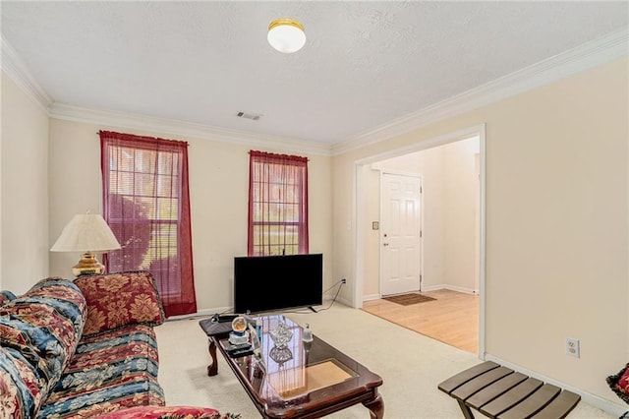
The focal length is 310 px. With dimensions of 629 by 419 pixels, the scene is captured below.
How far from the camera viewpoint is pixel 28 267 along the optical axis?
278 centimetres

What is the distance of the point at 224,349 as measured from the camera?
2.16 metres

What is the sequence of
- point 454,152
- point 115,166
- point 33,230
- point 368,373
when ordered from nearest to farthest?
point 368,373
point 33,230
point 115,166
point 454,152

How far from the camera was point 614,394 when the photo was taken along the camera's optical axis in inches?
82.1

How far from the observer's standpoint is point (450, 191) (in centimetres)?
607

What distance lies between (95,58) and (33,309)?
1895 millimetres

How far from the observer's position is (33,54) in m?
2.36

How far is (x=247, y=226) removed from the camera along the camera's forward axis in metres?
4.45

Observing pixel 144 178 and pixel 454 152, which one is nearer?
pixel 144 178

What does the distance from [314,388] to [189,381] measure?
1.33 m

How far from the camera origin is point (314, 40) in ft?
7.08

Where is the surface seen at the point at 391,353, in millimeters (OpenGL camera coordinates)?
(747, -1394, -3020)

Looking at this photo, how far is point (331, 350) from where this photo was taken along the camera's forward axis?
2.16 metres

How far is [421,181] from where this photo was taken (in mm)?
5840

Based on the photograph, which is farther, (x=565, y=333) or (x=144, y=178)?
(x=144, y=178)

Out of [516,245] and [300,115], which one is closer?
[516,245]

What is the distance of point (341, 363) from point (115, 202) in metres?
3.18

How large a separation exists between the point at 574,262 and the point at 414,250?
11.3ft

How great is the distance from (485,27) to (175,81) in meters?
2.48

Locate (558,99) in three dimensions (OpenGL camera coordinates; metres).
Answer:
(1.89, 0.85, -2.42)

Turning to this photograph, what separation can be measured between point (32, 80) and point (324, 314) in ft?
13.1

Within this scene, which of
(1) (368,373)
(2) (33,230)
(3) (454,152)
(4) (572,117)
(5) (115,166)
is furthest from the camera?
(3) (454,152)

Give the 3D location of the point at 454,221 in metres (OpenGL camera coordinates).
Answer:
(2.69, -0.24, -5.98)
